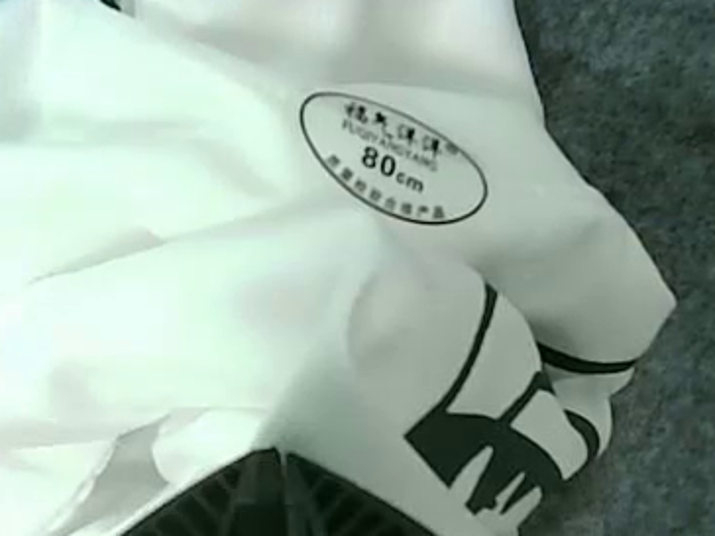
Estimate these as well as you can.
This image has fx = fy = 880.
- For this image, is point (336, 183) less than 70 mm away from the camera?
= No.
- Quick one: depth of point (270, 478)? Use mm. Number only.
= 117
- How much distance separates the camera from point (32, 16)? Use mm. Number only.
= 149
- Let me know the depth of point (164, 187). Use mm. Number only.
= 136
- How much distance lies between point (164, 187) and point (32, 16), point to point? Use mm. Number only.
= 41
